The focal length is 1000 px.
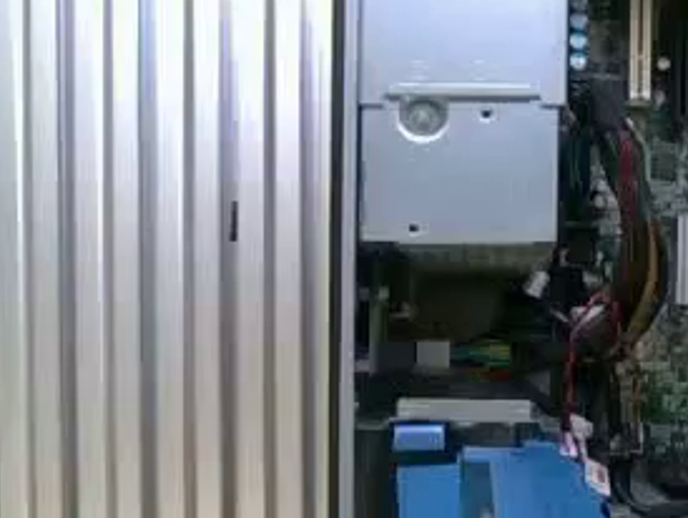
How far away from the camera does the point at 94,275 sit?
502 millimetres

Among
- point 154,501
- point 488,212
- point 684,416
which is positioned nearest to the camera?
point 488,212

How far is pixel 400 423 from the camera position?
324 mm

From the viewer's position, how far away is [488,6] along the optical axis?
1.064ft

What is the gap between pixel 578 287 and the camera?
1.426 ft

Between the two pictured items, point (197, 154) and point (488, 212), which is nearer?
point (488, 212)

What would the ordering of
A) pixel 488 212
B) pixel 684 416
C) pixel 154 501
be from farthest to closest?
pixel 154 501, pixel 684 416, pixel 488 212

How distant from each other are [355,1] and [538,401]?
0.173 m

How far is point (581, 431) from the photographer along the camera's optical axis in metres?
0.403

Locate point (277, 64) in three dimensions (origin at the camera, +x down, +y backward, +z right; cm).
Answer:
(-9.2, -50.4, -3.0)

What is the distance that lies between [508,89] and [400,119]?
35mm

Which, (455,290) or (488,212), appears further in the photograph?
(455,290)

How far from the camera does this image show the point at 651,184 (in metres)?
0.452

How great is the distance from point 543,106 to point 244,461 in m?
0.252

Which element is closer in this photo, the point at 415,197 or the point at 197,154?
the point at 415,197

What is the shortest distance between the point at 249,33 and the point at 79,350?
173mm

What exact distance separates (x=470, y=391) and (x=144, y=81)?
0.234 metres

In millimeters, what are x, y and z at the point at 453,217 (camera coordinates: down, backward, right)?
(-13, -318, 35)

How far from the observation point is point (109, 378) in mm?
497

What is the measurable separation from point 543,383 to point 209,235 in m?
0.188

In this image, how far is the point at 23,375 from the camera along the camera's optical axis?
49.8 centimetres

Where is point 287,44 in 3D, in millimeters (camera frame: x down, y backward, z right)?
(-102, -504, -25)

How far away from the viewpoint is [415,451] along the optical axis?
322 mm
